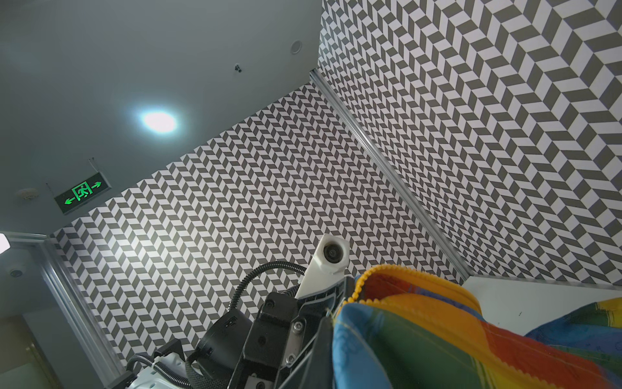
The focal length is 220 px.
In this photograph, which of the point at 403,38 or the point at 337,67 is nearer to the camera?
the point at 403,38

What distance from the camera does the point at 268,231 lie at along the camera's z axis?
795 mm

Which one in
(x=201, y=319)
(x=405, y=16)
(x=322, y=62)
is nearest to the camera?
(x=405, y=16)

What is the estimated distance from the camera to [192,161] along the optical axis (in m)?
0.814

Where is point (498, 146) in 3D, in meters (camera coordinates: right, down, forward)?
(0.381, -0.123, 0.490)

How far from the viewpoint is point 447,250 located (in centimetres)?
83.3

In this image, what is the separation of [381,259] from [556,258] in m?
0.465

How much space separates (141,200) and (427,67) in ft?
3.227

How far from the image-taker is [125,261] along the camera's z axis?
72.3 centimetres

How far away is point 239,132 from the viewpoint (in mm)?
854

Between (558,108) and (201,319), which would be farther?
(201,319)

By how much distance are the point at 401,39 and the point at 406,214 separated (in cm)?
54.5

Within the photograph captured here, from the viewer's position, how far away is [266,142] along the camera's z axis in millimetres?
857

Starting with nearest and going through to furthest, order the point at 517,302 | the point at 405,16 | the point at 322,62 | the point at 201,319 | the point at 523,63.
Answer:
the point at 523,63 < the point at 405,16 < the point at 517,302 < the point at 201,319 < the point at 322,62

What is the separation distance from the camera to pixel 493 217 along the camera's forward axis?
62.2 centimetres

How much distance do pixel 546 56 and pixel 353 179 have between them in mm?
593

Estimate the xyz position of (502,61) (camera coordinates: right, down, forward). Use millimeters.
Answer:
(310, -240, 387)

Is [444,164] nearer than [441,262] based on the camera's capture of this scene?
Yes

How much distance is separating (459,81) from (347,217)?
51.8 cm

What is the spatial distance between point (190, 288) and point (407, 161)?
2.822ft

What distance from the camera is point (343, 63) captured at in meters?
0.750

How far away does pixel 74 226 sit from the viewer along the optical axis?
72.8 cm

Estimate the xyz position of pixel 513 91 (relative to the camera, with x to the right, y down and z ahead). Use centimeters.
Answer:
(34.2, -19.7, 40.3)
